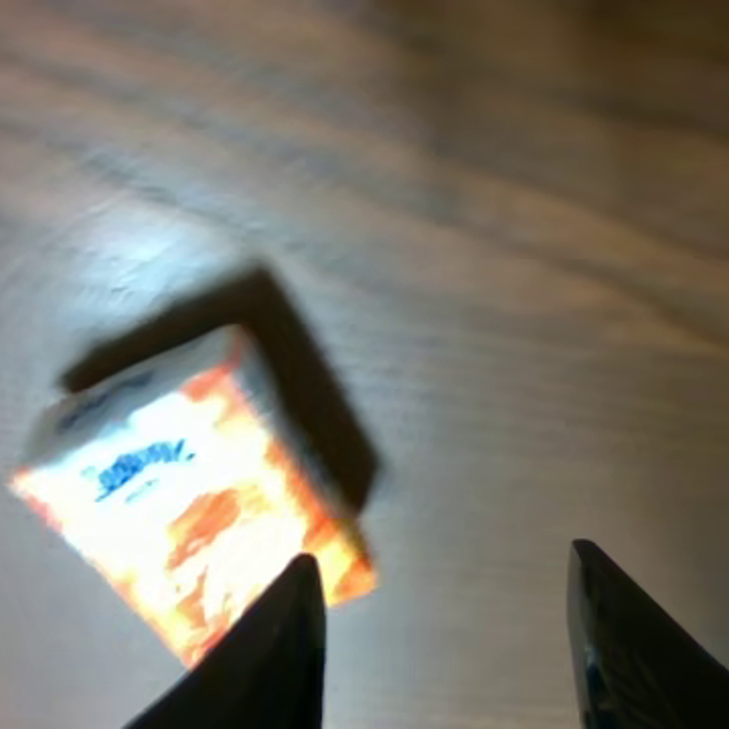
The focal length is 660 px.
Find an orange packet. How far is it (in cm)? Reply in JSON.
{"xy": [173, 476], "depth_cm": 14.1}
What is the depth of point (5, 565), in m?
0.184
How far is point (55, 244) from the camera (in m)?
0.141
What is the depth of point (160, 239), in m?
0.143
